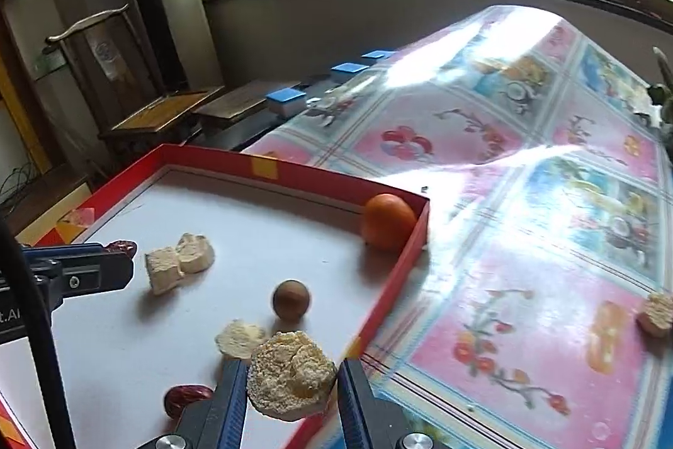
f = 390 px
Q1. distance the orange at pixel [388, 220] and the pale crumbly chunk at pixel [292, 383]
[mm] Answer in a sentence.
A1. The vector from the orange at pixel [388, 220] to the pale crumbly chunk at pixel [292, 383] has a length of 141 mm.

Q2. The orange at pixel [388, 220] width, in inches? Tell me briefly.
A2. In reality, the orange at pixel [388, 220] is 1.3 in wide.

